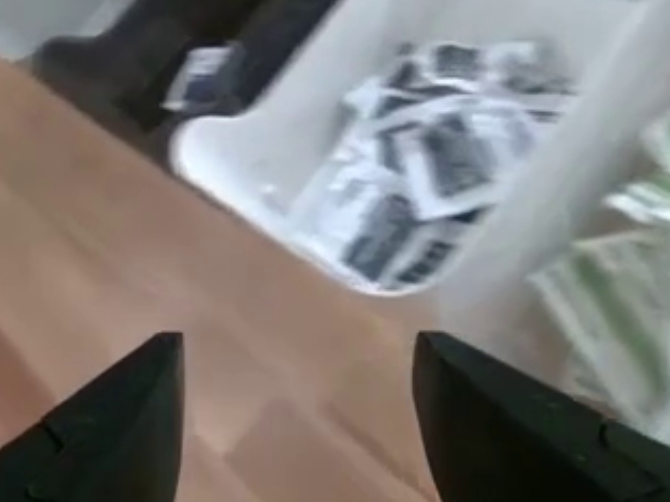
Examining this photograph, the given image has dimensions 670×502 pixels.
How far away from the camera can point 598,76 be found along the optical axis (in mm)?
222

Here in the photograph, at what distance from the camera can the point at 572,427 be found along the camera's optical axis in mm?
76

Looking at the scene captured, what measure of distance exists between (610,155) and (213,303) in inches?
7.46

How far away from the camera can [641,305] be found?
23.1 centimetres

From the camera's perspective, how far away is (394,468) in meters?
0.272

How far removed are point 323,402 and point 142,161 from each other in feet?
0.662

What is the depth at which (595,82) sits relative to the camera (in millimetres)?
223

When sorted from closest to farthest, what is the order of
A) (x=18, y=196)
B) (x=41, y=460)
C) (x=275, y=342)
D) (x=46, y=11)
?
(x=41, y=460)
(x=275, y=342)
(x=18, y=196)
(x=46, y=11)

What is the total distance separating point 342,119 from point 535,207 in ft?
0.467

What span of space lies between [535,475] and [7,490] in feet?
0.168

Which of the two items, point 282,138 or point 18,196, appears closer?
point 282,138

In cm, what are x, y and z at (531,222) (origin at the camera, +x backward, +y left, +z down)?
(-22.9, -6.1, -0.9)

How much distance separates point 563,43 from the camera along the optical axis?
12.70 inches

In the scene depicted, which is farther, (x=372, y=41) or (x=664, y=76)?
(x=372, y=41)

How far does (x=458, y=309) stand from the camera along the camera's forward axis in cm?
21.3

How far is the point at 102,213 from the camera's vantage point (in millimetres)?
407

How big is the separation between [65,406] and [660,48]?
23.1 centimetres

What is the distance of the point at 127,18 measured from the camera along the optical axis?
393 millimetres

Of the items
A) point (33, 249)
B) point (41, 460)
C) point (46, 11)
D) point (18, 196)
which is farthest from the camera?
point (46, 11)

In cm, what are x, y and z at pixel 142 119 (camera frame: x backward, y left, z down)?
(-42.4, 12.1, -8.3)

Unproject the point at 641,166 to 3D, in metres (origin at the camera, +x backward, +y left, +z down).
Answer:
(-0.249, -0.102, -0.029)

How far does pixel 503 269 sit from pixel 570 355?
0.160ft

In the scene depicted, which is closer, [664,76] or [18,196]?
[664,76]
